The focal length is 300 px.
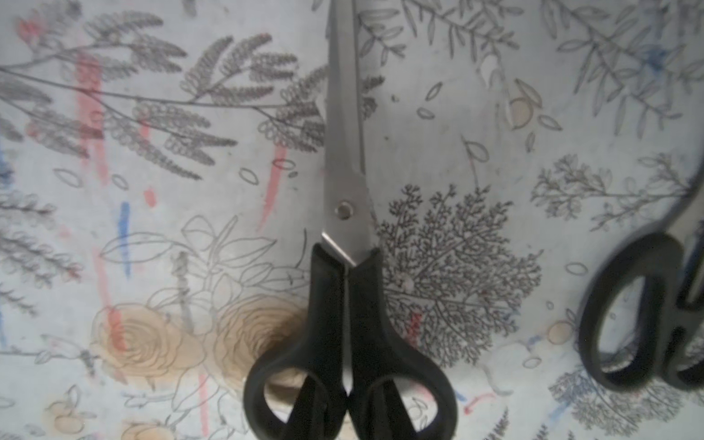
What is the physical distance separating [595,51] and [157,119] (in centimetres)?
11.6

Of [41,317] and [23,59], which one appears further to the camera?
[41,317]

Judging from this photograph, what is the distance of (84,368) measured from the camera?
9.8 cm

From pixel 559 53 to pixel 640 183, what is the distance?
4.6cm

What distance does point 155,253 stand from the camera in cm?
8.8

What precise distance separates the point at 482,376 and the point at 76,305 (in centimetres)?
13.5

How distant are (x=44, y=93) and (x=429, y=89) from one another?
9.8 cm

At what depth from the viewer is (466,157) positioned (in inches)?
3.40

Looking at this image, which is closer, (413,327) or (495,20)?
(495,20)

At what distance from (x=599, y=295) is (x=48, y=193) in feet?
0.546

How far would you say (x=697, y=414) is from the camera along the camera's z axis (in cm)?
12.3

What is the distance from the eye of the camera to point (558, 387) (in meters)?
0.114

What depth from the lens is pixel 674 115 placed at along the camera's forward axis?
0.286 feet

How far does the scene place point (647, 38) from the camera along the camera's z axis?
0.264 ft

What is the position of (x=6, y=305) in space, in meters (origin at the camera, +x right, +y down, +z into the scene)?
(-0.104, 0.024, 0.090)

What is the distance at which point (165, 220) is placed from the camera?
8.6 centimetres

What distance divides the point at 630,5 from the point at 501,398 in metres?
0.119

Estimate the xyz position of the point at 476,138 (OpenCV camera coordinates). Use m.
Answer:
(0.035, -0.021, 0.085)

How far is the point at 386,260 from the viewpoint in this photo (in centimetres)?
9.4

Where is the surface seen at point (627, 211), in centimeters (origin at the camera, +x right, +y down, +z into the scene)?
(8.5, -0.3, 9.5)
